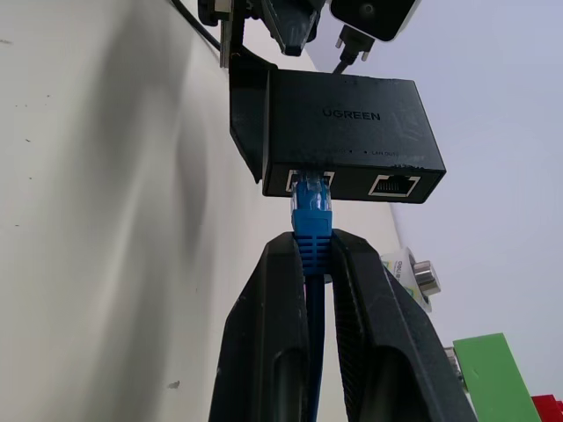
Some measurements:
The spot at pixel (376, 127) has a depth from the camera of 11 cm.
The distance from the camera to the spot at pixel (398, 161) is 11 cm.
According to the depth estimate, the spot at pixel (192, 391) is 15 cm from the camera.
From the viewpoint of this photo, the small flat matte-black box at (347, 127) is 11 cm away.
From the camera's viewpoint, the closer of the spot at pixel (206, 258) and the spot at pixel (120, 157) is the spot at pixel (120, 157).
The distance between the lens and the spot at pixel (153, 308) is 15 cm.
